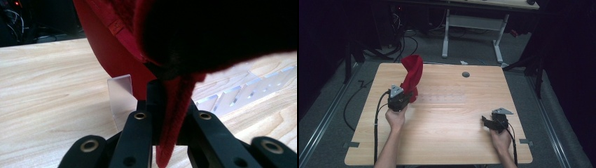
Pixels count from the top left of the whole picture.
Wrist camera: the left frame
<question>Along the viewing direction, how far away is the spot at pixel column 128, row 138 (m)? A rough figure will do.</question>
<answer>0.06 meters.</answer>
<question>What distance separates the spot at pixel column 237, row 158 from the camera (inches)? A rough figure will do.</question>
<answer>2 inches.</answer>
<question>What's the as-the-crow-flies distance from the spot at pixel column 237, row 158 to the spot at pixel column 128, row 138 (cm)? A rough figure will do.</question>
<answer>4 centimeters.</answer>
